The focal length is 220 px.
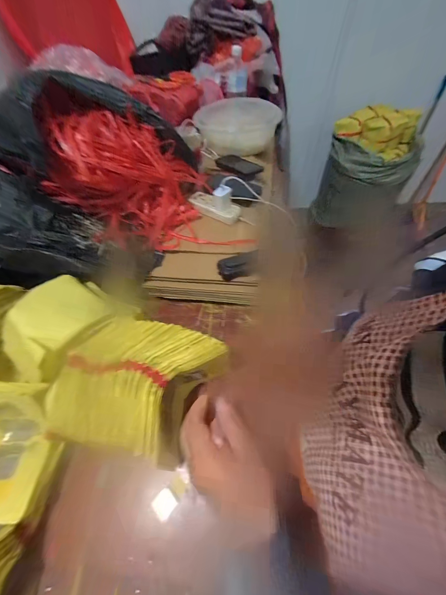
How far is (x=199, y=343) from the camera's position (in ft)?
1.08

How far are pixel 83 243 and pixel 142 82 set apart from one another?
722 millimetres

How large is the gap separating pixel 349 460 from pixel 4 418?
48.5cm

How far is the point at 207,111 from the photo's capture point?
823mm

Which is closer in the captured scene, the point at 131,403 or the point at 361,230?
the point at 131,403

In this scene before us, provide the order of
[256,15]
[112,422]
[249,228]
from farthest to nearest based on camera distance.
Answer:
[256,15]
[249,228]
[112,422]

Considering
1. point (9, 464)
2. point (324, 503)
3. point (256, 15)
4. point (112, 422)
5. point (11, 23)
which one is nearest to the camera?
point (324, 503)

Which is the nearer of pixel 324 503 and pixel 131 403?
pixel 324 503

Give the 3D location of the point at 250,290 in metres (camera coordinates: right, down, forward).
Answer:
(0.058, -0.014, 0.476)

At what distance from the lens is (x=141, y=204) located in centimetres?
50.4

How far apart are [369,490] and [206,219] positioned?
55.9 centimetres

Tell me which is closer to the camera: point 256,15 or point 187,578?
point 187,578

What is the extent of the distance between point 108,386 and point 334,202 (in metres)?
1.61

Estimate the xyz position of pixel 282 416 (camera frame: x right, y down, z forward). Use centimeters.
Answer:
(10.0, 20.2, 38.2)

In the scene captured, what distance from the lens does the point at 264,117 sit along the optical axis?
2.739ft

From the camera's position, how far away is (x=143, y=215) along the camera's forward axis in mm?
507

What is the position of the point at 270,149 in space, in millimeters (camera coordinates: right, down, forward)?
(178, -563, 855)

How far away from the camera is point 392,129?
1.24 metres

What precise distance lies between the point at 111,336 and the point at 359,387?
32.9 cm

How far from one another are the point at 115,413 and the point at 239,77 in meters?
1.27

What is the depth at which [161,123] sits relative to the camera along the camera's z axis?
0.51 meters

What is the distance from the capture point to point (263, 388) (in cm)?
41.5

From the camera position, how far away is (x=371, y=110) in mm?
1363
